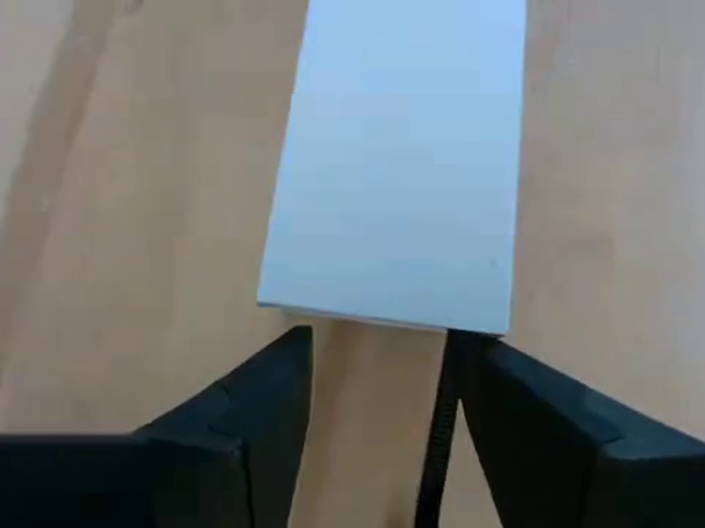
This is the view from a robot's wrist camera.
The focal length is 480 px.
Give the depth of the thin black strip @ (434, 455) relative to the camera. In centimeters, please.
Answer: 13.7 centimetres
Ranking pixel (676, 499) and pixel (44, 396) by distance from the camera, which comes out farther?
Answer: Pixel (44, 396)
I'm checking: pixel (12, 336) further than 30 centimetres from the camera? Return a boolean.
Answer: False
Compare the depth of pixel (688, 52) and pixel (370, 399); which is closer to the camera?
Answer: Pixel (370, 399)
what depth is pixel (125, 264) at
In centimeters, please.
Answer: 14.4 centimetres
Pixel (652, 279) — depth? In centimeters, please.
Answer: 15.3 centimetres
